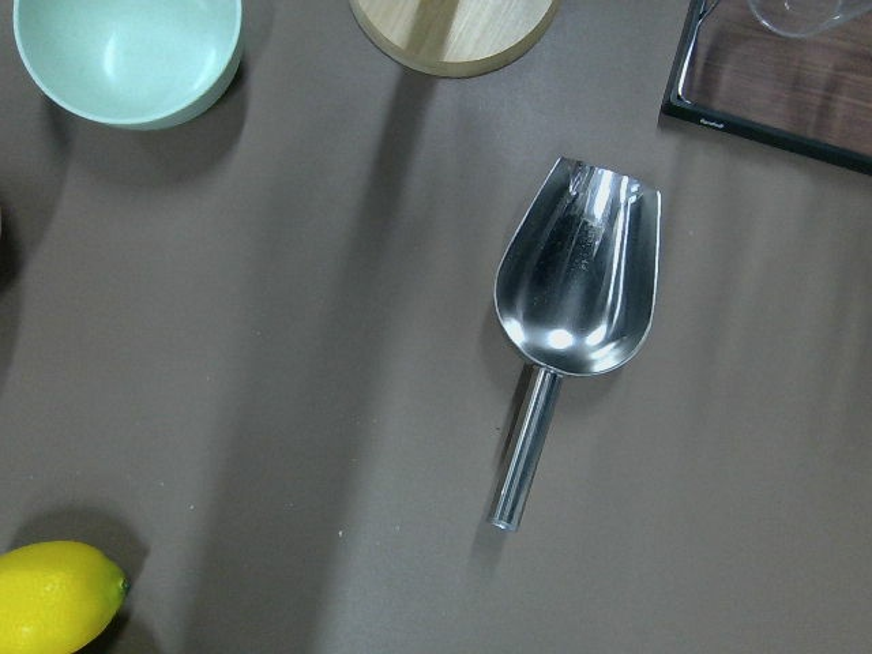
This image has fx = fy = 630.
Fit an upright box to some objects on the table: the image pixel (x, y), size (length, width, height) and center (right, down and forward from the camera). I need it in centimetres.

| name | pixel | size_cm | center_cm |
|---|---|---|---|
| metal scoop | [575, 284] | [22.4, 9.2, 5.3] | [7.5, 0.6, 38.6] |

